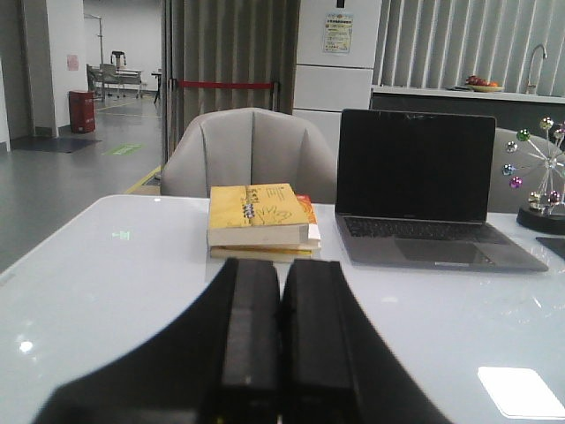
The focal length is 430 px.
> what is distance between the spot at pixel (64, 266) and the spot at pixel (301, 402)
(A) 186.1 cm
(B) 62.9 cm
(C) 36.5 cm
(D) 108.1 cm
B
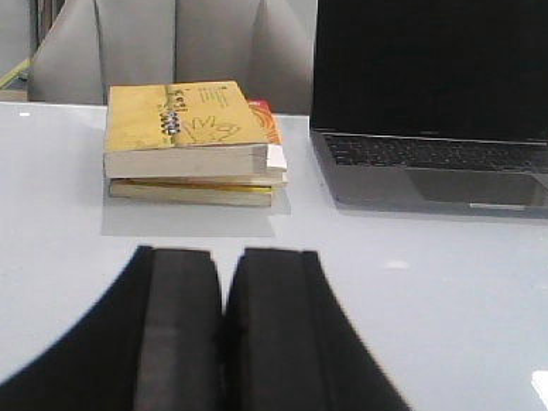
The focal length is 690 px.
> what is distance between the spot at pixel (78, 170) and the spot at pixel (112, 21)
(A) 50.1 cm
(B) 103.0 cm
(C) 71.9 cm
(D) 147.6 cm
A
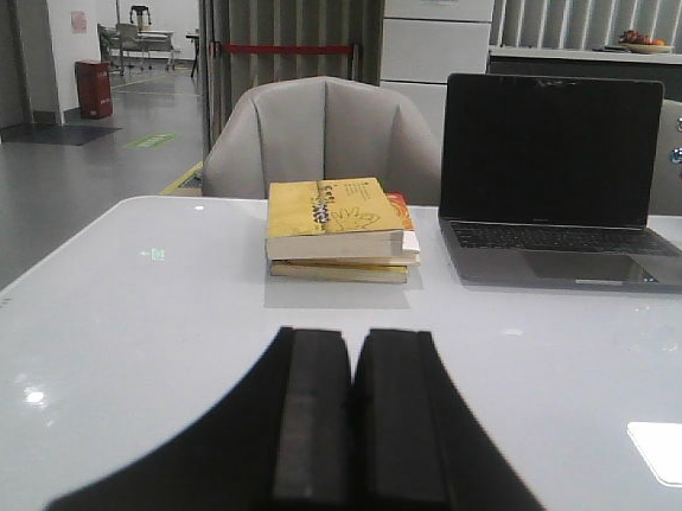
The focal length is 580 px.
> what is distance between the spot at pixel (613, 442) and the spot at pixel (429, 18)
(A) 1474.4 cm
(B) 305.1 cm
(C) 515.8 cm
(D) 872.1 cm
B
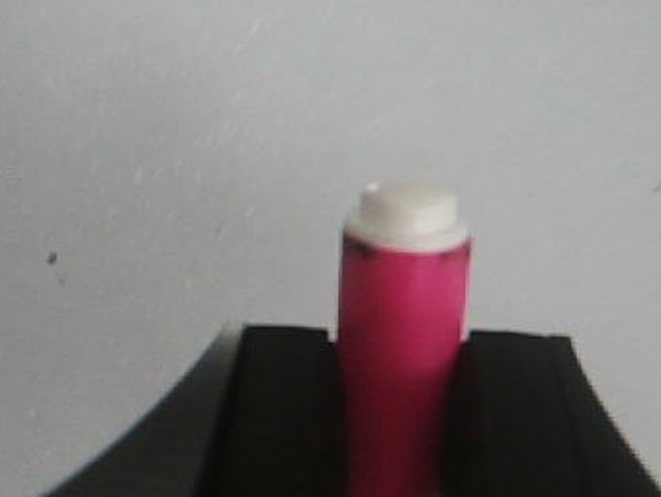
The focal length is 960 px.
> what is distance between the spot at pixel (349, 402) and the spot at pixel (601, 132)
(A) 13.4 cm
(B) 23.5 cm
(C) 4.3 cm
(D) 7.6 cm
A
